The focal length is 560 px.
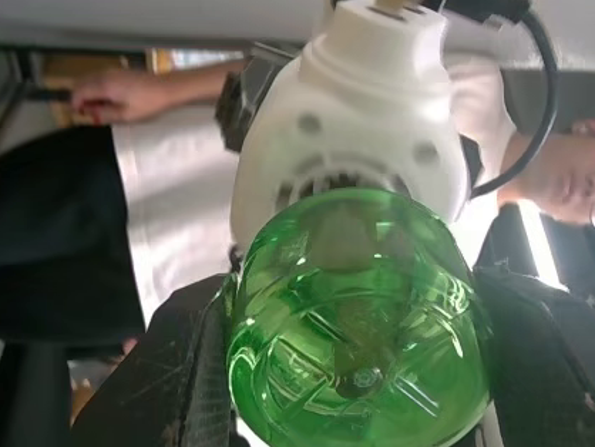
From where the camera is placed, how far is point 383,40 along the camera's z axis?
11.3 cm

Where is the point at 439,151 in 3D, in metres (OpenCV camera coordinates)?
(0.030, -0.016, 0.121)

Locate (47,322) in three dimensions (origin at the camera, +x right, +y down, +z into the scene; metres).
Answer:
(-0.414, 0.163, 0.929)

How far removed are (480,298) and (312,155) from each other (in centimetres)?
5.0

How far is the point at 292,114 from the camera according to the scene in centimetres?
12.4

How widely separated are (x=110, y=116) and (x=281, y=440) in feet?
2.888

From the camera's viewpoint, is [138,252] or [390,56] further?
[138,252]

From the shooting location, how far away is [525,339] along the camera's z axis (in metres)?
0.079

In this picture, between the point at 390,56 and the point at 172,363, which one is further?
the point at 390,56

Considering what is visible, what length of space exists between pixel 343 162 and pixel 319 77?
1.9cm

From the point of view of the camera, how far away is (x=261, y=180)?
0.129m

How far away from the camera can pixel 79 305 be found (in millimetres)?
924

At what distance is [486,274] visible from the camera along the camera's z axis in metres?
0.094

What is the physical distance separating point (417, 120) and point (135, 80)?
0.842m

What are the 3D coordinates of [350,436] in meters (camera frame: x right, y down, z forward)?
(0.009, 0.035, 0.093)

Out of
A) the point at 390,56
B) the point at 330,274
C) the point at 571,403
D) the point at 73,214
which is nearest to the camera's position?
the point at 571,403

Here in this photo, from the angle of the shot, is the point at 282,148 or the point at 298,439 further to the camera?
the point at 282,148

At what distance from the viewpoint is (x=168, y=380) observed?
0.224ft

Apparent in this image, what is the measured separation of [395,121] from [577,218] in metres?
0.889

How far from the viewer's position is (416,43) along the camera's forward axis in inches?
4.45

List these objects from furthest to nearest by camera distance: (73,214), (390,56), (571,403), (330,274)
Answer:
(73,214)
(390,56)
(330,274)
(571,403)

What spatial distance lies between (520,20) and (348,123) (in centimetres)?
12.3

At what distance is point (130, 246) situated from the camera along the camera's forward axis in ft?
2.950
